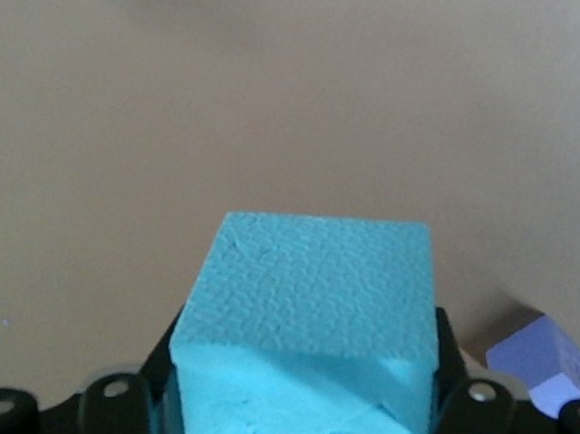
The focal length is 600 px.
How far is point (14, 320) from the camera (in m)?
0.51
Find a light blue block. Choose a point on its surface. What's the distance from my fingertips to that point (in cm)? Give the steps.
Where the fingertips would meet: pixel (313, 355), depth ≈ 16.4 cm
Light blue block: pixel (307, 352), depth ≈ 12.1 cm
Forward = object depth − fingertip depth = 12.1 − 16.4 = -4.3 cm
Right of the fingertips ≈ 0.1 cm
Down from the fingertips ≈ -1.7 cm
Distance = √(forward² + right² + down²) = √((-4.3)² + 0.1² + (-1.7)²) = 4.6 cm
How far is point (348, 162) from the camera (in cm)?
41.9
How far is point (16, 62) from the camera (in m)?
0.41
